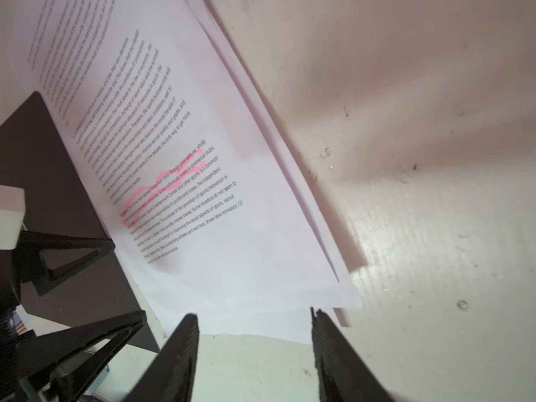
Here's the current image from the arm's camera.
### To line the hand up with the files @ (219, 161), how far left or right, and how far up or down (cm)?
Left 2.0 centimetres and up 3.1 centimetres.

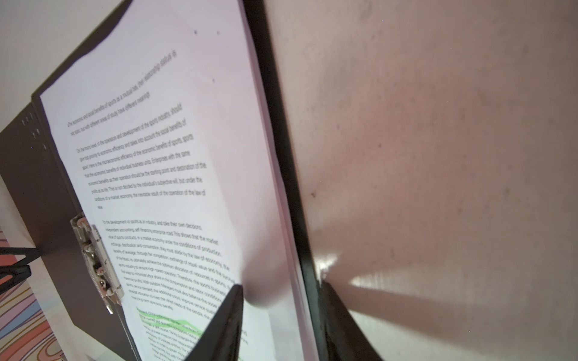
### To line the hand up with the printed files @ (156, 156), how far left or right, and how far up or down (cm)?
Left 6.4 centimetres and up 4.9 centimetres.

